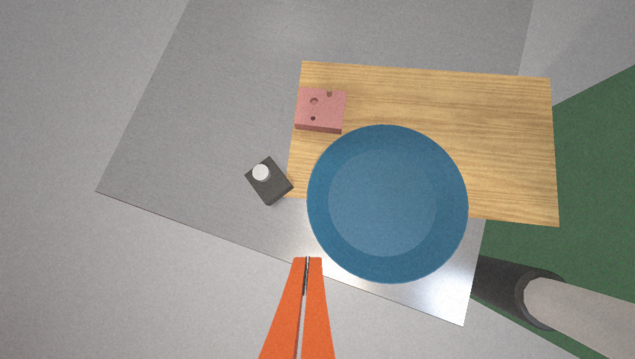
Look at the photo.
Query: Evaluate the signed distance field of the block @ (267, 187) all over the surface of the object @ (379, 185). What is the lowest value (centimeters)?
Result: 2.8 cm
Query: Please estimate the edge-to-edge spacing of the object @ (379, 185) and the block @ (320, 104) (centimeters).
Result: 1.5 cm
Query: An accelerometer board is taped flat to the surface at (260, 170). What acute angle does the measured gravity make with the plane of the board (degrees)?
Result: 90°
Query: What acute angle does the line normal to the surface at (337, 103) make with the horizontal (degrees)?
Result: 90°
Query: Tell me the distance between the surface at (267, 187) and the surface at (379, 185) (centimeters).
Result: 19.9 cm
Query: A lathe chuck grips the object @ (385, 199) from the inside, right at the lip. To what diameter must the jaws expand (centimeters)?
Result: 26.0 cm
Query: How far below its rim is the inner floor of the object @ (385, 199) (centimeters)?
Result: 3.1 cm
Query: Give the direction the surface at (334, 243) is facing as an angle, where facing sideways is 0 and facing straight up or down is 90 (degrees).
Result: 48°
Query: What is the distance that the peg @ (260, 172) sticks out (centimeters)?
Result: 1.6 cm
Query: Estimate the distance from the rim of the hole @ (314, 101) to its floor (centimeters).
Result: 1.0 cm
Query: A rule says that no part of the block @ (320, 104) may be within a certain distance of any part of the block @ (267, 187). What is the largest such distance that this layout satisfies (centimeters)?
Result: 7.4 cm
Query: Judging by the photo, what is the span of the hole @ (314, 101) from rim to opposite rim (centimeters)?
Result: 1.5 cm
